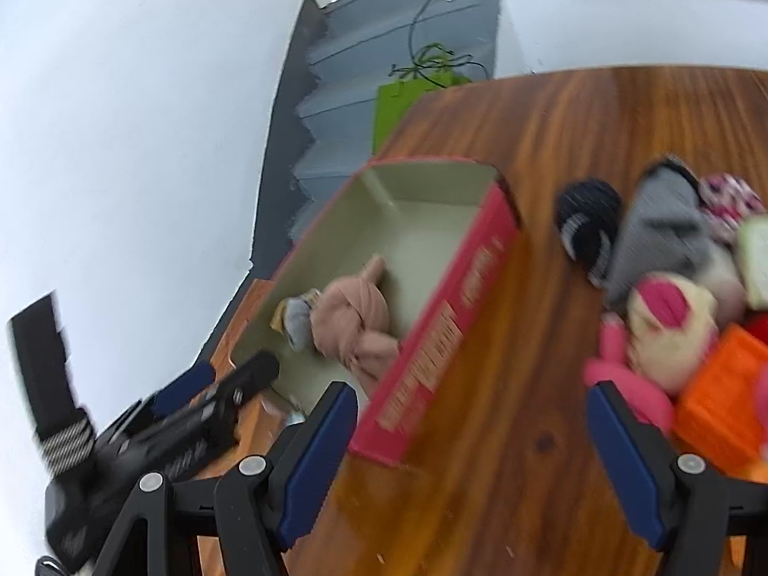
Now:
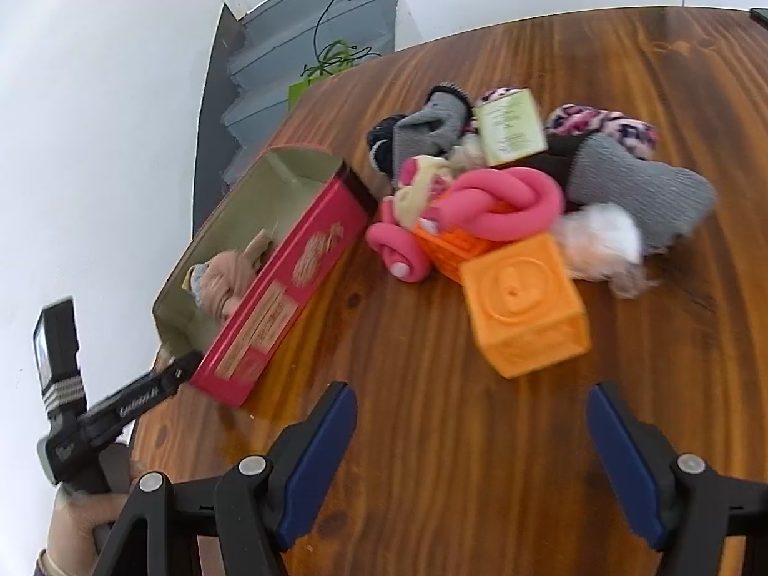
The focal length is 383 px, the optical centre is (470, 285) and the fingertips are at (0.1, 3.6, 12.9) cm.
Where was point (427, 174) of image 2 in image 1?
[700, 320]
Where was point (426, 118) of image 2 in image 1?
[678, 219]
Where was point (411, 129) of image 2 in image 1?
[656, 228]
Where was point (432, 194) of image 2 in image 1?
[704, 351]
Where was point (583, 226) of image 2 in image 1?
out of view
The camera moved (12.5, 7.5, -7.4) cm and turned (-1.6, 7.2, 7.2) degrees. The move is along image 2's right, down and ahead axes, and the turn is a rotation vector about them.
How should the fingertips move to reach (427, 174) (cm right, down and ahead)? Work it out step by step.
In image 1: (700, 320)
Lens distortion: too large to triangulate
Depth ≈ 25.2 cm
Right of the camera ≈ -2.9 cm
Down from the camera ≈ -7.6 cm
Offset = (right, down, depth) - fingertips = (-2.9, -7.6, 25.2) - (0.1, 3.6, 12.9) = (-3.0, -11.2, 12.3) cm
Between the fingers? no
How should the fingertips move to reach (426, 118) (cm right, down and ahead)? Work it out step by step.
In image 1: (678, 219)
Lens distortion: too large to triangulate
Depth ≈ 28.3 cm
Right of the camera ≈ -3.5 cm
Down from the camera ≈ -13.3 cm
Offset = (right, down, depth) - fingertips = (-3.5, -13.3, 28.3) - (0.1, 3.6, 12.9) = (-3.6, -16.9, 15.4) cm
Between the fingers? no
